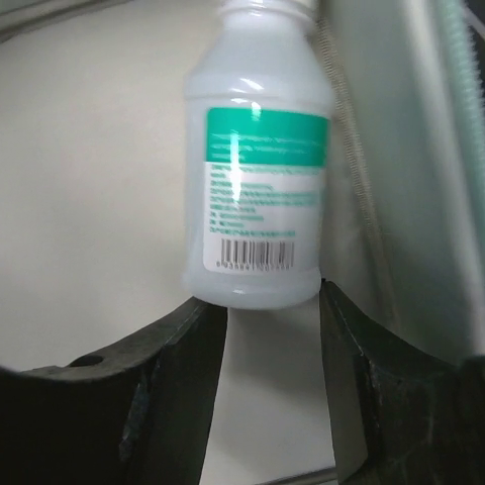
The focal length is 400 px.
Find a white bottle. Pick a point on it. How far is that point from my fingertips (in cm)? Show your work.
Where the fingertips would meet: at (272, 289), depth ≈ 14.9 cm
White bottle: at (260, 96), depth ≈ 10.2 cm
Ahead = object depth − fingertip depth = 10.2 − 14.9 = -4.7 cm
Right of the fingertips ≈ -0.2 cm
Down from the fingertips ≈ -5.5 cm
Straight-line distance = √(ahead² + right² + down²) = √((-4.7)² + (-0.2)² + (-5.5)²) = 7.2 cm
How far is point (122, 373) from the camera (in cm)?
6.3
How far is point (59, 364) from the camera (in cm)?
16.3
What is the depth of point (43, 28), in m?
0.134
